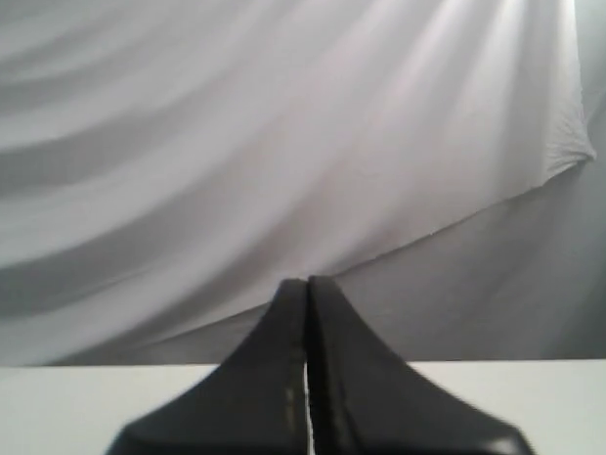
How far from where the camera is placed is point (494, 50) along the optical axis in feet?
3.903

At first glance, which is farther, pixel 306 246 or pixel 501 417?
pixel 306 246

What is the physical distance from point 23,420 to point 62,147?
2.353ft

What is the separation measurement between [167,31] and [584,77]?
3.401 ft

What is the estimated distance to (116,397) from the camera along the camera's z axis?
0.690 m

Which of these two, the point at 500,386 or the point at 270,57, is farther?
the point at 270,57

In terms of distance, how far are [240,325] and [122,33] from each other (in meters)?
0.801

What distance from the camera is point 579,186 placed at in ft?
4.209

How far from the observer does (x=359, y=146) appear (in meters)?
1.229

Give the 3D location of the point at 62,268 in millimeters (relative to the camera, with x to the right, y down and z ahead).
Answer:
(-616, 104, 1249)

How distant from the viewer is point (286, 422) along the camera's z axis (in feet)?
0.203

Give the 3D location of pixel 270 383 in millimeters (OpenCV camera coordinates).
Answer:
(-5, 23, 72)

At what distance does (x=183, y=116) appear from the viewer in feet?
3.847

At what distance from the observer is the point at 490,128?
4.061 ft

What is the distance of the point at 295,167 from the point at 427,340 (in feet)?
2.068

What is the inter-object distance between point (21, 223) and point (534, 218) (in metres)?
1.327

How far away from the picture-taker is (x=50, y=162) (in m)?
1.174

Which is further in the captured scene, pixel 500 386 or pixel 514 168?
pixel 514 168

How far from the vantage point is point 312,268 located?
1311mm

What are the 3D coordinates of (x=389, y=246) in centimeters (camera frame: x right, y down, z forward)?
(23.5, 5.0, 130.8)

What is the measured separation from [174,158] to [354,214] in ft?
1.593
